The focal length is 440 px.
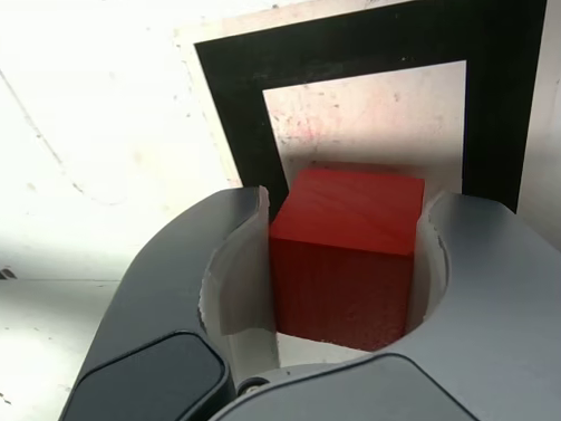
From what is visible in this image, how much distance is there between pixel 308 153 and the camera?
6.12 inches

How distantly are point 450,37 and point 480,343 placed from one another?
9.1 cm

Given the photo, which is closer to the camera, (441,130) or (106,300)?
(441,130)

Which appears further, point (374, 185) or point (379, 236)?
point (374, 185)

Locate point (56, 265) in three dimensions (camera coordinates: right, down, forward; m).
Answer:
(-0.122, 0.030, 0.232)

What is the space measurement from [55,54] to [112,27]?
0.087ft

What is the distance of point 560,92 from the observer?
0.412ft

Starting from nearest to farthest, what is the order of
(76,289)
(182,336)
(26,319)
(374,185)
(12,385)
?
(182,336)
(374,185)
(76,289)
(26,319)
(12,385)

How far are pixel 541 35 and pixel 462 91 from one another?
0.023 m

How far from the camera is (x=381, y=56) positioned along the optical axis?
0.425ft

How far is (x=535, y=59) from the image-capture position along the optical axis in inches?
4.80

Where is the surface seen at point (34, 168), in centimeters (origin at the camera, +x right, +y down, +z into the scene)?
(-10.8, -1.9, 18.8)

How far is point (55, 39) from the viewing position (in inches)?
5.79

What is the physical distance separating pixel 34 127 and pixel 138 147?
45 millimetres

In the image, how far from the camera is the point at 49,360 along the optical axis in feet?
1.040

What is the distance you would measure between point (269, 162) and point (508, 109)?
7.8cm

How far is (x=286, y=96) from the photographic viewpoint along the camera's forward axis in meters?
0.143

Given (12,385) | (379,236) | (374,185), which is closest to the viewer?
(379,236)

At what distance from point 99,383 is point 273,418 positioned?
0.099ft

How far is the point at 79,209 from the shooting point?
0.199m

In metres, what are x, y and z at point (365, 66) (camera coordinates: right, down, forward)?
(0.025, -0.043, 0.132)

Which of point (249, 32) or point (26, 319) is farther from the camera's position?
point (26, 319)

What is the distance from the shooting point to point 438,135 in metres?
0.141
